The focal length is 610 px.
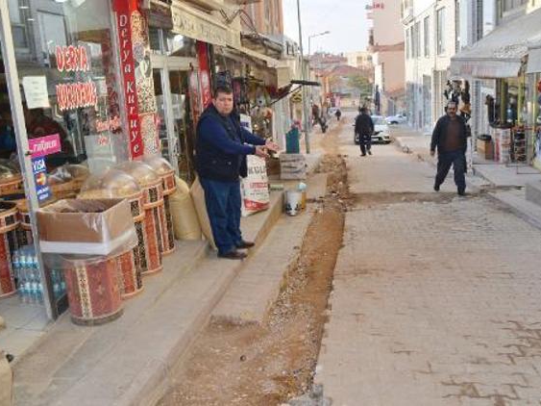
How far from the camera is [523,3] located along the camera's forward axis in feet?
49.8

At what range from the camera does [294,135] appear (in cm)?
1363

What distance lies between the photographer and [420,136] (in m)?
30.3

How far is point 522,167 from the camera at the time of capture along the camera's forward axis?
545 inches

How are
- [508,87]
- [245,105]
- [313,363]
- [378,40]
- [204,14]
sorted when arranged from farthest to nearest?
[378,40], [508,87], [245,105], [204,14], [313,363]

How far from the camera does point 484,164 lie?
14650 mm

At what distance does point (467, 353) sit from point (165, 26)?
16.1ft

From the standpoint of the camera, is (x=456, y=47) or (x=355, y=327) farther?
(x=456, y=47)

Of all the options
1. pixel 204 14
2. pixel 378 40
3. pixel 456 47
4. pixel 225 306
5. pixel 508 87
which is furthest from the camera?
pixel 378 40

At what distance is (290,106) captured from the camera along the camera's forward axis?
95.8 feet

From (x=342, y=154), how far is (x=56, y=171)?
17597 millimetres

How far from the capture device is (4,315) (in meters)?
4.58

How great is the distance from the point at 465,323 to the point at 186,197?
3.12m

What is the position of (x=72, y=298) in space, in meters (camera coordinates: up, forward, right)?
(-0.67, 4.31, -1.39)

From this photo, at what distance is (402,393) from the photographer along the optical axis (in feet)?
11.8

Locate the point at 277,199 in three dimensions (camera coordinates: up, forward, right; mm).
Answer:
(51, 9253, 105)

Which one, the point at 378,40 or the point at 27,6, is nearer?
the point at 27,6

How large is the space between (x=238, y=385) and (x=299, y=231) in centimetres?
443

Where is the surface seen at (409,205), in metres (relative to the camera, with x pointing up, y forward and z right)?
(-0.04, 10.14, 2.35)

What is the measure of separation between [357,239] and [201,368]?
3.99m

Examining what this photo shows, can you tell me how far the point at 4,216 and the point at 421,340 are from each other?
3249 mm

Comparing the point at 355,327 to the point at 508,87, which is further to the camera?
the point at 508,87

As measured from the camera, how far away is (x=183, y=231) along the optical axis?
21.1 feet
